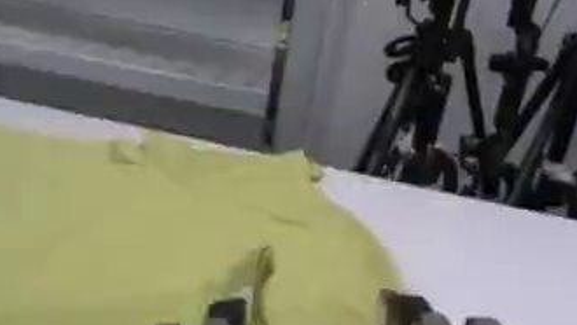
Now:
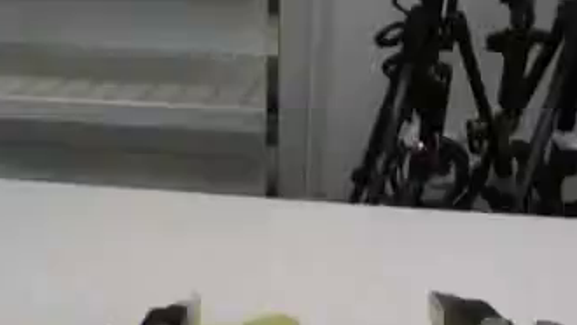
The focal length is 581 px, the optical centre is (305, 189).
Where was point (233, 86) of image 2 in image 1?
[240, 70]
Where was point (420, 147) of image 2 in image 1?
[412, 156]
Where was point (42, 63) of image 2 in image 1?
[62, 23]
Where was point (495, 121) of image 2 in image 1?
[488, 141]
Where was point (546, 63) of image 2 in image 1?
[545, 93]
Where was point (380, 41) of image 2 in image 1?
[389, 51]
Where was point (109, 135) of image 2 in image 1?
[115, 104]
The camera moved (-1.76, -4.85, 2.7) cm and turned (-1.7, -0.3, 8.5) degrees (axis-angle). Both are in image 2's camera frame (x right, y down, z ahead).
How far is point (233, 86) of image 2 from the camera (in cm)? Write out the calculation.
In image 1: (240, 70)
Lens distortion: small
With the camera's turn undone = (240, 70) rotated by (1.7, 0.3, -8.5) degrees = (224, 63)
Parallax in y = 63 − 86 = -23 px
Pixels from centre = 63 − 189 = -126 px
Depth = (focal length × move down − pixels from centre × move ahead) / parallax = (581 × (-4.85) − (-126) × 2.7) / (-23) = (-2817.85 − (-340.2)) / (-23) = -2477.65 / (-23) = 107.7 cm
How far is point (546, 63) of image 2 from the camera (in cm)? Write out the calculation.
In image 1: (545, 93)
Lens distortion: small
With the camera's turn undone = (545, 93) rotated by (1.7, 0.3, -8.5) degrees = (532, 40)
Parallax in y = 40 − 63 = -23 px
Pixels from centre = 40 − 189 = -149 px
Depth = (focal length × move down − pixels from centre × move ahead) / parallax = (581 × (-4.85) − (-149) × 2.7) / (-23) = (-2817.85 − (-402.3)) / (-23) = -2415.55 / (-23) = 105.0 cm
